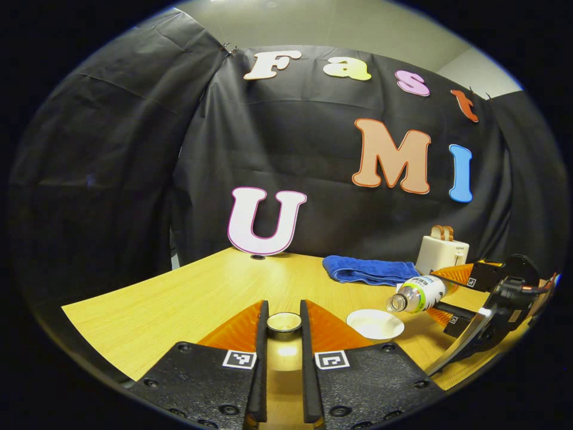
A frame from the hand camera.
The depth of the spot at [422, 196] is 65.2 cm.
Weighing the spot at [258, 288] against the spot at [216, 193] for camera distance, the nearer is the spot at [258, 288].
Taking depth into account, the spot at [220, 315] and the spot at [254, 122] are 86.7 cm apart.
